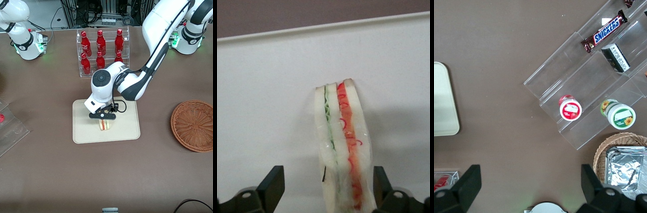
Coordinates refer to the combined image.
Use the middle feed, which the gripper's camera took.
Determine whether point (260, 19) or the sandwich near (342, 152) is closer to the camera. The sandwich near (342, 152) is closer.
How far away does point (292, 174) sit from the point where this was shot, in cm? Roughly 25.9cm.
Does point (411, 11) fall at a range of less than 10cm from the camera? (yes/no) No.
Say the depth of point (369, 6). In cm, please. Roughly 22.6cm.
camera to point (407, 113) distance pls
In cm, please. It's 23.5cm away.
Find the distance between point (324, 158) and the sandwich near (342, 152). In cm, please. 1.8cm
